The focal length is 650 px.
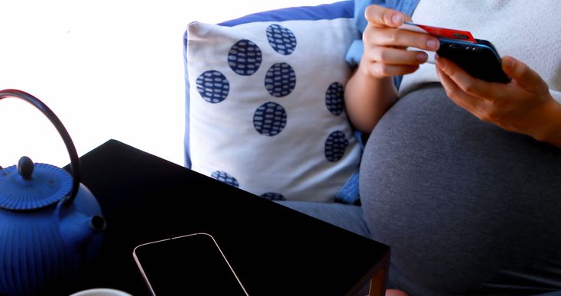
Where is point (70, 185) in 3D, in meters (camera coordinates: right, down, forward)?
(-0.23, 0.04, 0.73)

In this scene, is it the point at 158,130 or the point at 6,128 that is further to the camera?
the point at 158,130

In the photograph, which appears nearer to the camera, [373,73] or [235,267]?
[235,267]

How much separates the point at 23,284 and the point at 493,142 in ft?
2.35

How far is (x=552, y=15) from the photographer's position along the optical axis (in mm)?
1055

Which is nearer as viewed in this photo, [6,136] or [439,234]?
[439,234]

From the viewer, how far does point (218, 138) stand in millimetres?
1197

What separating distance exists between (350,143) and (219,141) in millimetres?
259

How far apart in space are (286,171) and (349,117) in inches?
6.8

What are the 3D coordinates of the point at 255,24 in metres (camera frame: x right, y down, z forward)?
(-0.05, -0.23, 1.22)

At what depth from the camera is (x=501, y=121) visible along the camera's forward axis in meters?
0.98

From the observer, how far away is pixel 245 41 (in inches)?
45.5

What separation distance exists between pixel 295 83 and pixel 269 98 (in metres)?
0.06

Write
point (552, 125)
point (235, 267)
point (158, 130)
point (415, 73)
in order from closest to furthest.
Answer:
point (235, 267), point (552, 125), point (415, 73), point (158, 130)

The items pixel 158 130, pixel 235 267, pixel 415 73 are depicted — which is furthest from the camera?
pixel 158 130

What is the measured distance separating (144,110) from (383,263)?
0.82 m

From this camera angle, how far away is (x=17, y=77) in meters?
1.25

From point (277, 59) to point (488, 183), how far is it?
0.43 meters

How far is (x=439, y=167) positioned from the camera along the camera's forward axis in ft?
3.38

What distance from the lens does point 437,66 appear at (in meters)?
0.93

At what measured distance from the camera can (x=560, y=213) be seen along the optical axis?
39.2 inches

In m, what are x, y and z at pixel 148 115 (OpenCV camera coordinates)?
(-0.30, -0.07, 1.50)

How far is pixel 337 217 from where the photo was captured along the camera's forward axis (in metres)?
1.17
